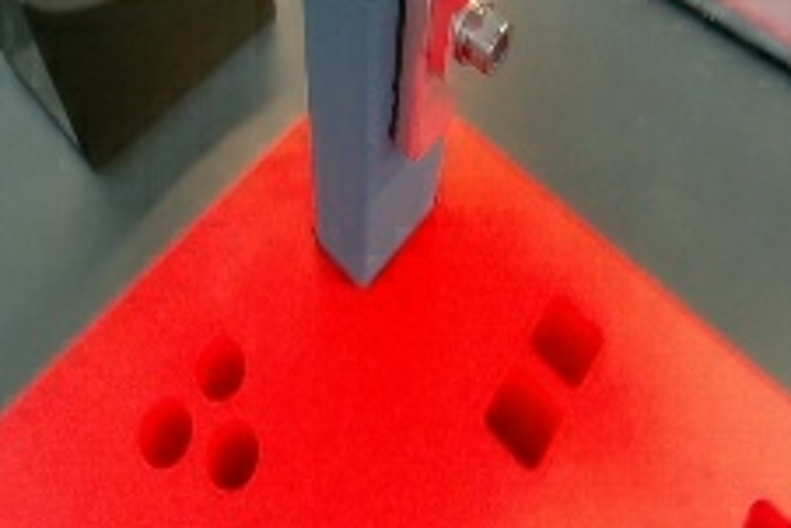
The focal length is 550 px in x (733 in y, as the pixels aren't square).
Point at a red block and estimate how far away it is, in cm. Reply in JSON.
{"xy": [631, 508], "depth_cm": 14.8}
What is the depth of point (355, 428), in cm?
15.7
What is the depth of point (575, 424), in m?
0.158
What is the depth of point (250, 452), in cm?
16.5
